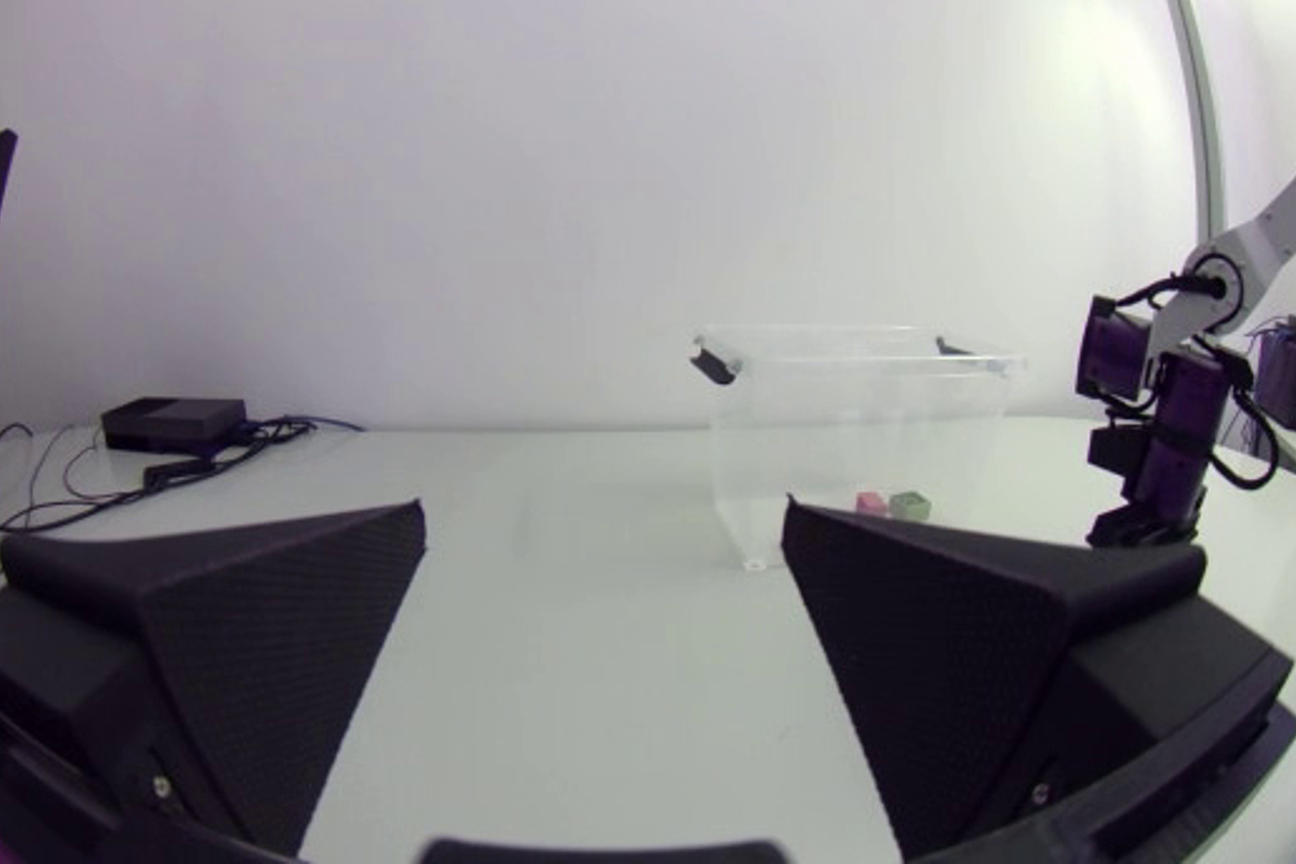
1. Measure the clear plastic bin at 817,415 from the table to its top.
17.8 cm
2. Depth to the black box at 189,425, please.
65.0 cm
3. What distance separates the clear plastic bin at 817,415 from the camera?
40.7 cm
